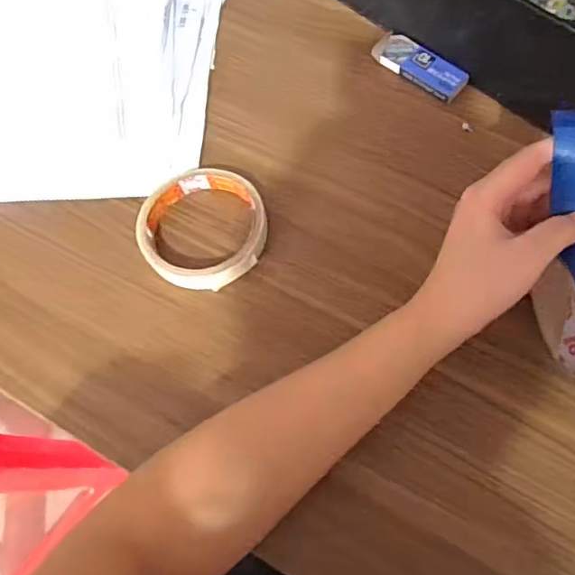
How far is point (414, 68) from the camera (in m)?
0.459
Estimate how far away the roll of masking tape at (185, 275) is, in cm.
39.2
